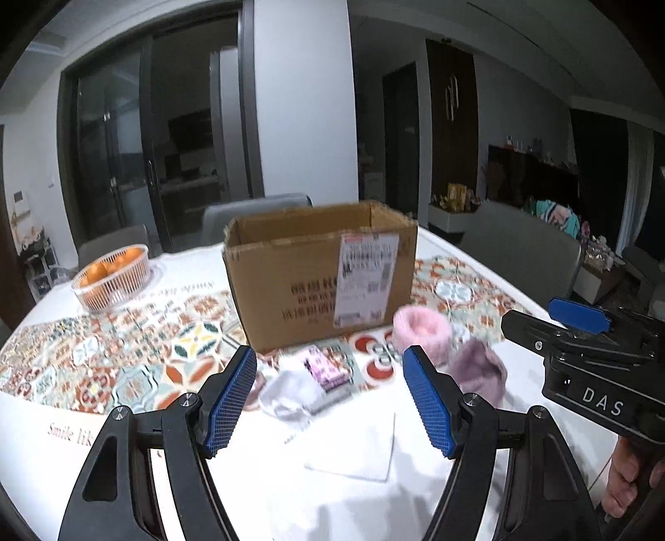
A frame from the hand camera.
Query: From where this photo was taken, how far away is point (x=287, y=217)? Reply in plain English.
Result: Roughly 0.390 meters from the viewpoint.
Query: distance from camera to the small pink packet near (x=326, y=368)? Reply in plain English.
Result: I'd say 0.267 meters.
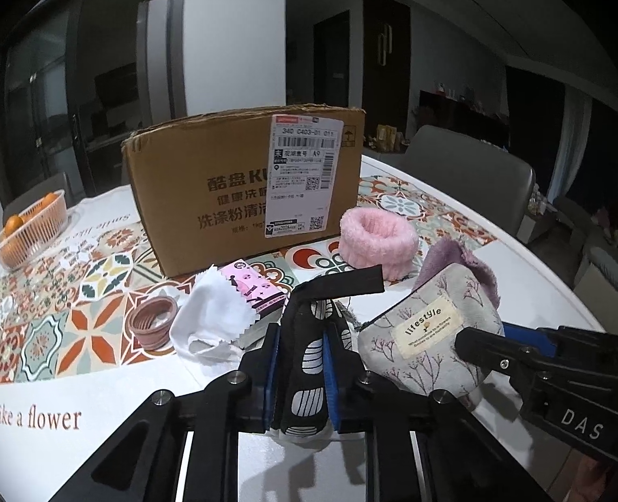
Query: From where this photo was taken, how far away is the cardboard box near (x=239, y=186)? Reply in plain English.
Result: Roughly 0.213 meters from the viewpoint.
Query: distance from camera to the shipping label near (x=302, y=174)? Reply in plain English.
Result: I'd say 0.234 meters.
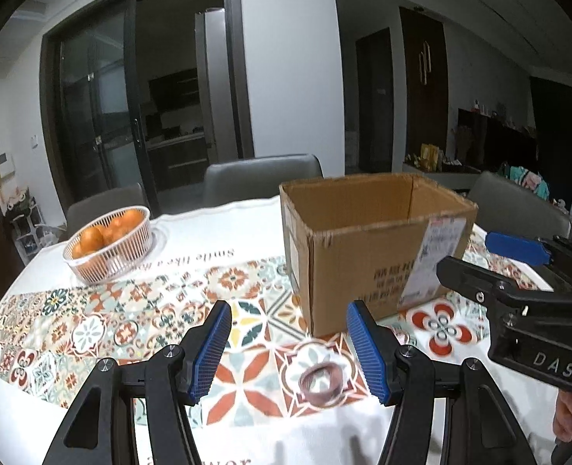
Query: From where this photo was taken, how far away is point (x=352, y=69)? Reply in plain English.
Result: Roughly 2.900 meters from the viewpoint.
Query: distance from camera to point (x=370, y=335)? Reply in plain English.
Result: I'd say 0.085 meters.
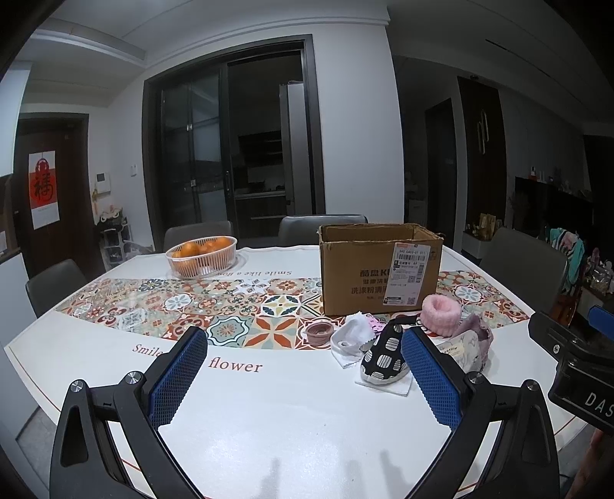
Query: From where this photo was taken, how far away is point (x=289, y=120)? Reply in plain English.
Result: Roughly 1.624 meters from the viewpoint.
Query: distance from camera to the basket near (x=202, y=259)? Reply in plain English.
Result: I'd say 0.657 meters.
